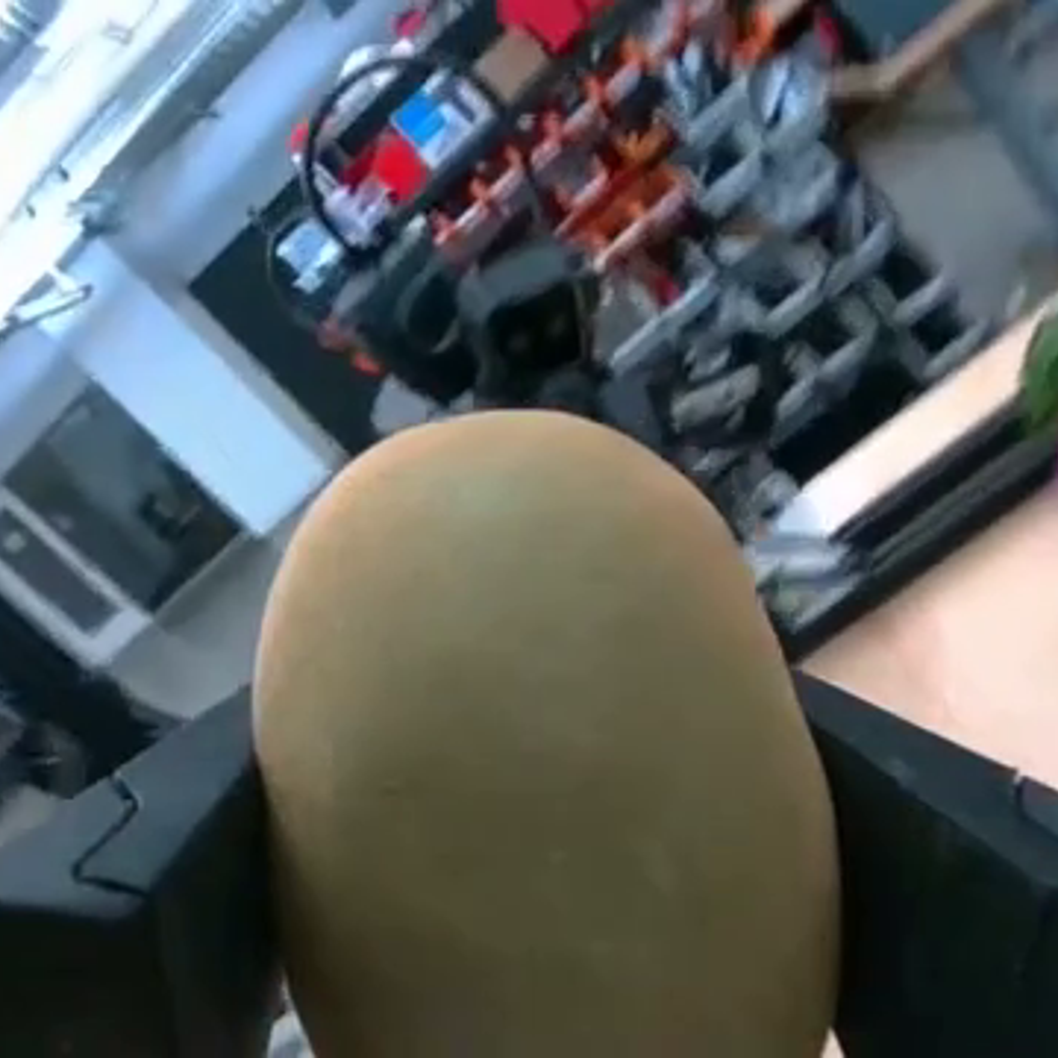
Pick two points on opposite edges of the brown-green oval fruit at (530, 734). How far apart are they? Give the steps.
Real size ≈ 4.6 cm
Opposite edges: (257, 734), (806, 734)
Apparent size = 806 - 257 = 549 px
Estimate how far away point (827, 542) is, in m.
0.630
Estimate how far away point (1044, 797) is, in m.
0.070
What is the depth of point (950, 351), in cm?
206.7
